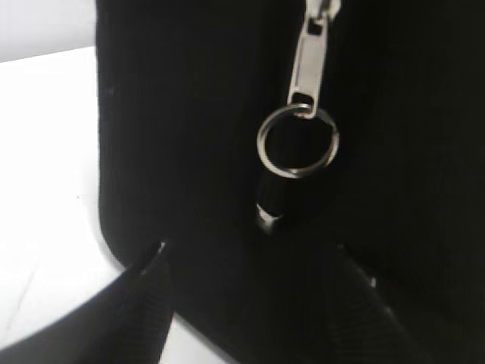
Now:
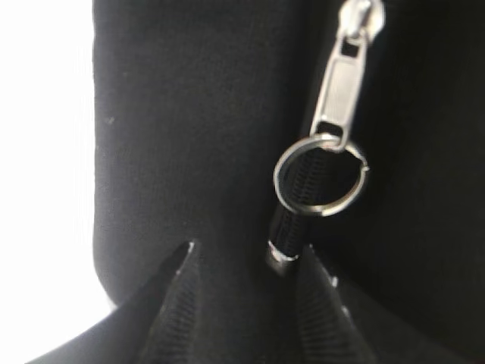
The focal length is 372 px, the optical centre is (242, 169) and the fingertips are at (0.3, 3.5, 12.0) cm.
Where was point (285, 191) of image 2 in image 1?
[268, 156]
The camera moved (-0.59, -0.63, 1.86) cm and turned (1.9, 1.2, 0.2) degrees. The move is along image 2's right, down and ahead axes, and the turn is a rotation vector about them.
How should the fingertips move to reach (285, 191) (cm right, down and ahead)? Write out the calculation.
Same point in image 1: (268, 156)
Lens distortion: small
Corrected for the turn = (268, 156) rotated by (-1.9, -1.2, -0.2) degrees = (260, 168)
Shift in x = 260 − 285 = -25 px
Pixels from centre = 260 − 242 = 18 px
Depth = (focal length × move right − pixels from centre × move ahead) ÷ shift = (372 × (-0.59) − 18 × 1.86) ÷ (-25) = (-219.48 − 33.48) ÷ (-25) = -252.96 ÷ (-25) = 10.1 cm
Right of the camera = (x − centre x) × depth ÷ focal length = (285 − 242) × 10.1 ÷ 372 = 1.2 cm
Down from the camera = (y − centre y) × depth ÷ focal length = (191 − 169) × 10.1 ÷ 372 = 0.6 cm
From the fingertips = (right, down, depth) − fingertips = (1.2, 0.6, 10.1) − (0.3, 3.5, 12.0) = (0.9, -2.9, -1.9) cm
Between the fingers? no
